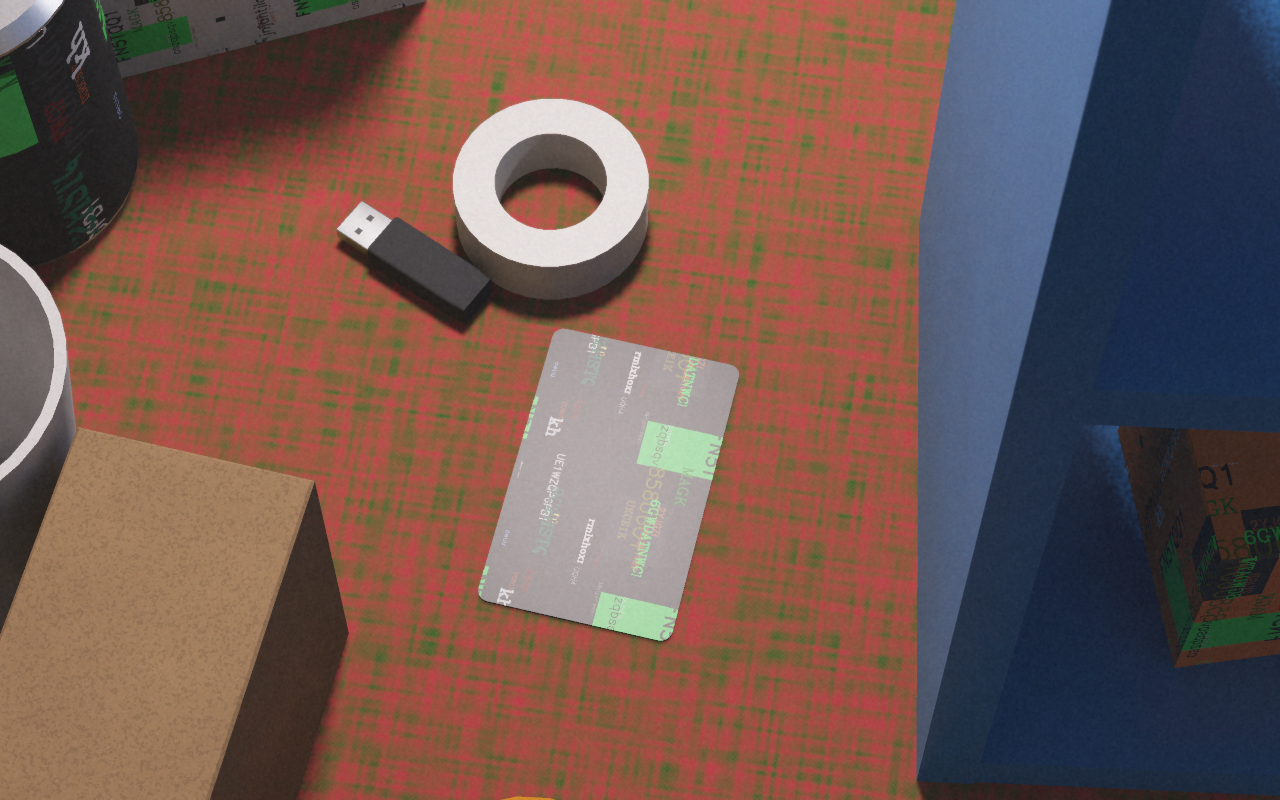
The plug at column 417, row 262 is how far from the camera (cm)?
83.9
The surface at column 1271, row 610 is how far from the camera (cm)?
74.9
The card at column 610, row 485 is how far from the camera (cm)?
81.6
The surface at column 1125, row 304 is how far from the camera (cm)?
58.6
